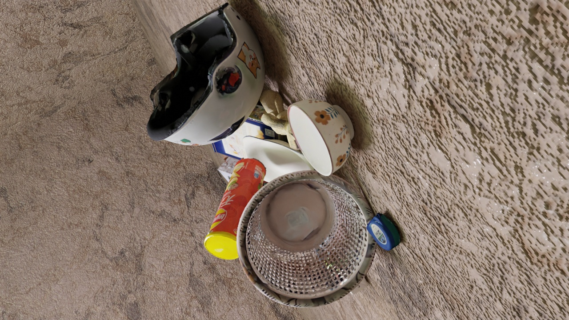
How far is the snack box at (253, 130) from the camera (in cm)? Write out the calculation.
Opposite edges: (212, 149), (264, 111)
Real size ≈ 14.2 cm
Apparent size = √((264 - 212)² + (149 - 111)²) = 64 px
Focal length ≈ 410 px
Distance = focal length × real size / apparent size = 410 × 14.2 / 64 = 91.0 cm
